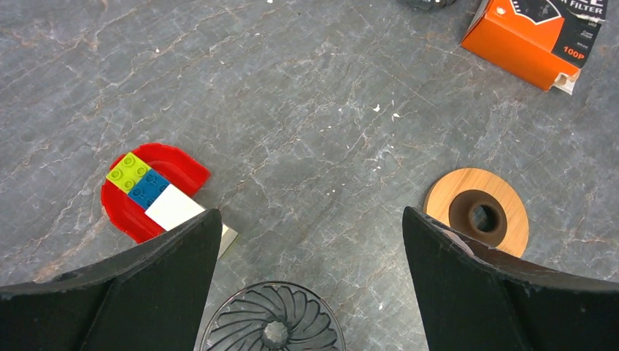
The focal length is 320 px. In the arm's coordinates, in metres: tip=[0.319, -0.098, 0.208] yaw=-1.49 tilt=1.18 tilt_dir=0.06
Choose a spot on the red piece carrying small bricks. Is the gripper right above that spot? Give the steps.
Red piece carrying small bricks: pixel (120, 208)
Spot straight below the gripper: (301, 248)
Gap right in the image ≈ -0.179 m
Gap up in the image ≈ 0.036 m
Image right, in the arm's axes = (cos(yaw), sin(yaw)) = (cos(-1.49), sin(-1.49)) = (0.081, -0.997)
Image up, in the arm's axes = (-sin(yaw), cos(yaw)) = (0.997, 0.081)
Move = gap right × image right + gap up × image up = -0.179 × (0.081, -0.997) + 0.036 × (0.997, 0.081) = (0.021, 0.181) m
New position = tip + move = (0.319, -0.098) + (0.021, 0.181) = (0.340, 0.083) m
Distance to move = √(0.021² + 0.181²) = 0.182 m
Lined up (within 0.02 m)? 0.182 ≥ 0.02, so no
